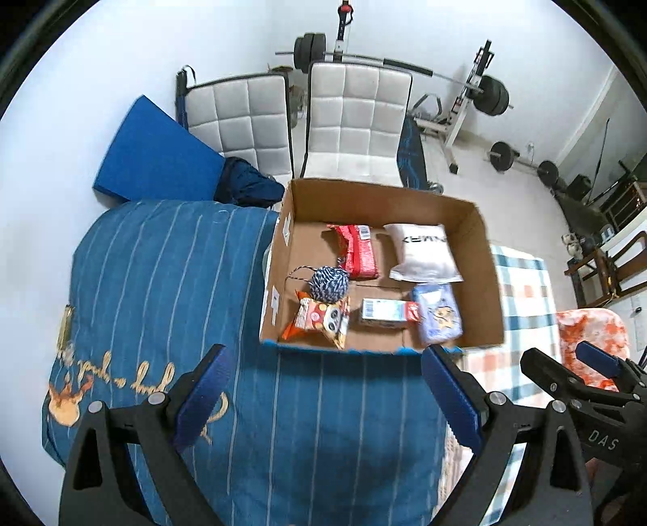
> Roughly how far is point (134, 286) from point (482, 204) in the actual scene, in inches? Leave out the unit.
77.1
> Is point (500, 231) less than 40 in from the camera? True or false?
false
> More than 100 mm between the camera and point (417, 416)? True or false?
true
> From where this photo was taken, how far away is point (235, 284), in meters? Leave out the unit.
0.401
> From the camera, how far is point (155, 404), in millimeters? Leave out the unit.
63
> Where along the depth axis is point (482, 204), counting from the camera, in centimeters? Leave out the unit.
150.0
